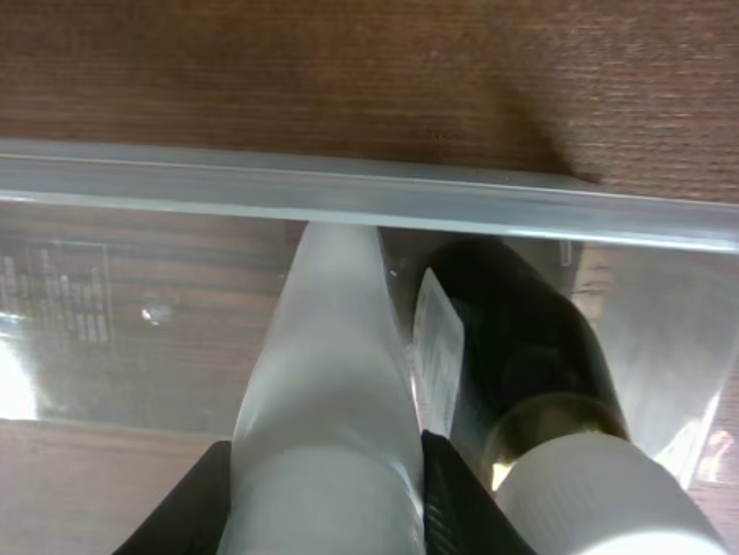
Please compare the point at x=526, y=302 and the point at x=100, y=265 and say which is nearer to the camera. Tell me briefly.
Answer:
It looks like the point at x=526, y=302 is nearer.
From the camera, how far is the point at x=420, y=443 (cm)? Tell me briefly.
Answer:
Close to 9.0 cm.
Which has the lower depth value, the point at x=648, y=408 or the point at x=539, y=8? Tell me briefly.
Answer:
The point at x=539, y=8 is in front.
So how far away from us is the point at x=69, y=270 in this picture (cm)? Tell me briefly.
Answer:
I'd say 18.3 cm.
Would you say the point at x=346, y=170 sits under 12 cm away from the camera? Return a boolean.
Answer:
False
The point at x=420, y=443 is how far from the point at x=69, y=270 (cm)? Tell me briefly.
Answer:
Around 15.4 cm, point to point.
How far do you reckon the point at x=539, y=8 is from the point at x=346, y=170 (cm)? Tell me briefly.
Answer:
My estimate is 7.3 cm.
